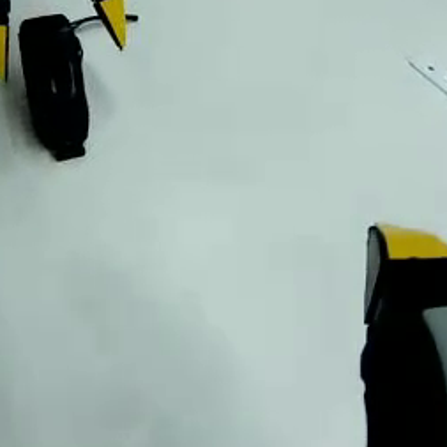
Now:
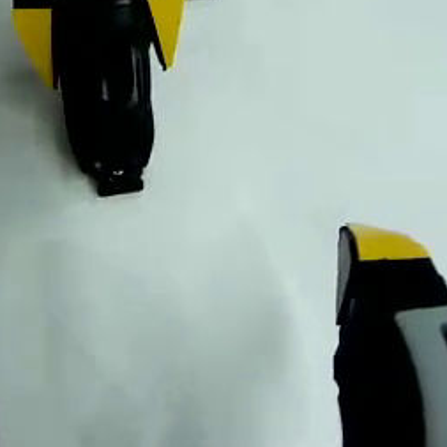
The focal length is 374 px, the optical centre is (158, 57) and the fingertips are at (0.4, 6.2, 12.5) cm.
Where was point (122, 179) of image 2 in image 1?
[70, 147]
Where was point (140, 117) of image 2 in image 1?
[80, 100]
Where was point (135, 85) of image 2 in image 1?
[73, 84]
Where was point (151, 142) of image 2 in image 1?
[87, 118]
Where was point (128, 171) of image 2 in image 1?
[74, 142]
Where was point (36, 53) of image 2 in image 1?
out of view
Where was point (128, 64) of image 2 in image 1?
[68, 70]
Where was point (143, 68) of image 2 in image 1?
[78, 73]
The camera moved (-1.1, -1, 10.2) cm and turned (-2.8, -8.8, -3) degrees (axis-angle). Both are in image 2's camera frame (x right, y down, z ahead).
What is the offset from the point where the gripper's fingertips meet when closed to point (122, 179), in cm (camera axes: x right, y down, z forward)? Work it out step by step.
In image 1: (70, 147)
Lens distortion: small
With the camera's turn undone = (70, 147) rotated by (2.8, 8.8, 3) degrees = (126, 123)
Parallax in y = 123 - 179 = -56 px
Pixels from centre = 123 - 57 = 66 px
Depth = (focal length * move down - pixels from centre * move ahead) / parallax = (374 * (-1) - 66 * 10.2) / (-56) = (-374 - 673.2) / (-56) = -1047.2 / (-56) = 18.7 cm
Right of the camera ~ -1.8 cm
Down from the camera ~ 6.4 cm
From the fingertips = (right, down, depth) - fingertips = (-1.8, 6.4, 18.7) - (0.4, 6.2, 12.5) = (-2.2, 0.2, 6.2) cm
Between the fingers? no
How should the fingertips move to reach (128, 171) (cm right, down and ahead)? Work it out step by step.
In image 1: (74, 142)
Lens distortion: small
With the camera's turn undone = (74, 142) rotated by (2.8, 8.8, 3) degrees = (130, 118)
Parallax in y = 118 - 171 = -53 px
Pixels from centre = 118 - 57 = 61 px
Depth = (focal length * move down - pixels from centre * move ahead) / parallax = (374 * (-1) - 61 * 10.2) / (-53) = (-374 - 622.2) / (-53) = -996.2 / (-53) = 18.8 cm
Right of the camera ~ -1.5 cm
Down from the camera ~ 6.0 cm
From the fingertips = (right, down, depth) - fingertips = (-1.5, 6.0, 18.8) - (0.4, 6.2, 12.5) = (-1.9, -0.2, 6.3) cm
Between the fingers? no
